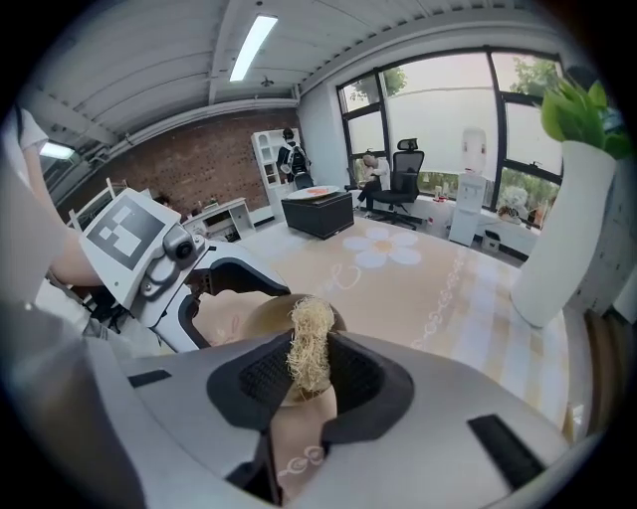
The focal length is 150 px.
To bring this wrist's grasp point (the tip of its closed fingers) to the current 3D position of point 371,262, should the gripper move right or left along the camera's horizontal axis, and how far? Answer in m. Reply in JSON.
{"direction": "right", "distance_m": 0.116}

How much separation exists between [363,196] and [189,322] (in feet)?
8.180

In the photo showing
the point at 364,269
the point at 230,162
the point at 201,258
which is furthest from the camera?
the point at 230,162

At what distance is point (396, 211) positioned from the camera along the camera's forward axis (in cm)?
203.0

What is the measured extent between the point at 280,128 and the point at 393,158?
2532 mm

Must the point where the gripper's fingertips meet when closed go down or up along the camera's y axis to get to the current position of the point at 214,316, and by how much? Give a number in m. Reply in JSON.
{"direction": "down", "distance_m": 0.056}

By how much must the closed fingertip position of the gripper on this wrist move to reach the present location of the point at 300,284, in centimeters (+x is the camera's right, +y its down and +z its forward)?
(-1.8, -0.3, 15.6)

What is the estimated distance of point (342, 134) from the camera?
8.061 ft

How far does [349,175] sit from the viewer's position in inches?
114.11

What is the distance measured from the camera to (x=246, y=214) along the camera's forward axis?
2.736m

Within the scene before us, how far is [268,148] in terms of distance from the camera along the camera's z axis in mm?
2525

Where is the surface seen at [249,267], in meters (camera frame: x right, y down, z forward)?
(-0.073, 0.012, 0.162)

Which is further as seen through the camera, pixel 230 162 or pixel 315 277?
pixel 230 162

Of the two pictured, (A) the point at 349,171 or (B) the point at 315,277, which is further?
(A) the point at 349,171

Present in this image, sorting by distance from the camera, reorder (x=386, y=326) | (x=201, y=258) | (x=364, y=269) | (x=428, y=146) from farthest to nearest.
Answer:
1. (x=428, y=146)
2. (x=364, y=269)
3. (x=386, y=326)
4. (x=201, y=258)

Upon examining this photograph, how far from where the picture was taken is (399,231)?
0.349m

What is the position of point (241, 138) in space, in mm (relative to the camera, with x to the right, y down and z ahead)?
(-1461, -2379, 2375)

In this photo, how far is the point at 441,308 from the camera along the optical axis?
161 millimetres

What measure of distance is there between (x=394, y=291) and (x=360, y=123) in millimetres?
3242

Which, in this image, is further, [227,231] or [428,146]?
[227,231]

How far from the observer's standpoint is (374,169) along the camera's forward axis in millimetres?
1923

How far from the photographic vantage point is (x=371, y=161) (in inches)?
75.72

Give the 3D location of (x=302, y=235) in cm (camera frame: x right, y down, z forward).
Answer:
(-3.6, -6.4, 43.5)

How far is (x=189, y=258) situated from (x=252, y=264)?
66 millimetres

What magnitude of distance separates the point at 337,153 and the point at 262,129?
1685 millimetres

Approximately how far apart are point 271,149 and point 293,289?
10.793ft

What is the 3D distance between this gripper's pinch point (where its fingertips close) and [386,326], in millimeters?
118
